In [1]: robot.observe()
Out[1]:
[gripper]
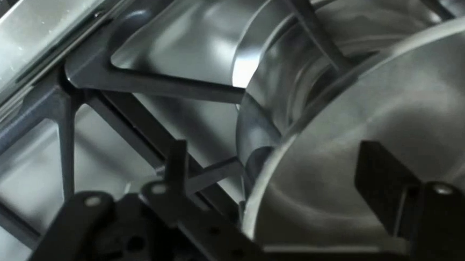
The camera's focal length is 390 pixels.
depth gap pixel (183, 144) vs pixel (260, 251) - 0.06 m
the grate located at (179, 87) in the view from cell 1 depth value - 0.23 m
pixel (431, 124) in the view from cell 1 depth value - 0.24 m
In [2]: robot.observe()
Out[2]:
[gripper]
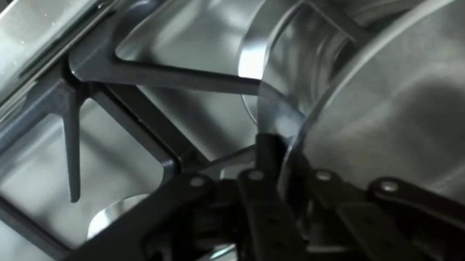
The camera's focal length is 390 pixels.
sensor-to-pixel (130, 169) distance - 0.33 m
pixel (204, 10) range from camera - 0.28 m
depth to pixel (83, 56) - 0.21 m
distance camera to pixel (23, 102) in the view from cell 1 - 0.23 m
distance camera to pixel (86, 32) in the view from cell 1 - 0.22 m
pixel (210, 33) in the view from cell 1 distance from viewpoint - 0.29 m
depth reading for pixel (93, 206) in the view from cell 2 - 0.35 m
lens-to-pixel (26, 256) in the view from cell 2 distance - 0.31 m
